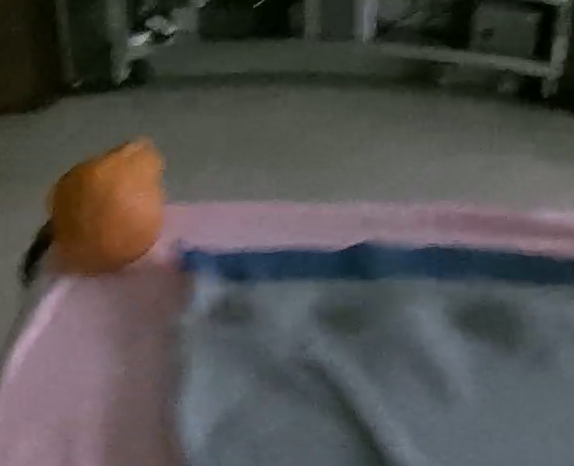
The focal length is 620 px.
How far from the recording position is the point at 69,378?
384 millimetres

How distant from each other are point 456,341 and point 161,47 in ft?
6.62

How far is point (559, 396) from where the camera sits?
37.1cm

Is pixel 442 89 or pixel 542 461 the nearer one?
pixel 542 461

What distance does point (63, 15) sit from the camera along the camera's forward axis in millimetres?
2074

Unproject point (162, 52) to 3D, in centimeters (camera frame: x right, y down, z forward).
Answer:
(-44.9, -70.0, 221.3)

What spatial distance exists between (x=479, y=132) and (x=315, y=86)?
642mm

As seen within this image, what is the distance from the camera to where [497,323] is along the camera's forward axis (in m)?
0.43

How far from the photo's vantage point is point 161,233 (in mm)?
540

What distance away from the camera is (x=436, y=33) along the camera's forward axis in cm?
229.5

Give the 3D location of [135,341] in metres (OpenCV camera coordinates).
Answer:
(-0.107, 0.075, 0.417)

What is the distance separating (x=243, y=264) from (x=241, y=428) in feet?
0.57

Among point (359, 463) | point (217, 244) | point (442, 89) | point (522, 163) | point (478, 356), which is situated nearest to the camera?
point (359, 463)

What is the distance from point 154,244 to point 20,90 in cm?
182.7

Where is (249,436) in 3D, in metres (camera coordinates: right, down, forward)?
(-0.021, 0.117, 0.336)

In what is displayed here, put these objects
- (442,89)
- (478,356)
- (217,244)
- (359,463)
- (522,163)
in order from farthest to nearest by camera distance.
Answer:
(442,89) > (522,163) > (217,244) > (478,356) > (359,463)

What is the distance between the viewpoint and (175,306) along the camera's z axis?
17.78 inches

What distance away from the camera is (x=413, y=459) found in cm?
32.5

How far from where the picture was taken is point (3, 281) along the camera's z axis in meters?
1.21

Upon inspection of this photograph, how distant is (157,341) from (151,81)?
2.03 m

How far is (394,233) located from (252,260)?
13.8 centimetres

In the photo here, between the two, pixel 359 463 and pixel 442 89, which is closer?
pixel 359 463

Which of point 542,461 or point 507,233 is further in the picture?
point 507,233
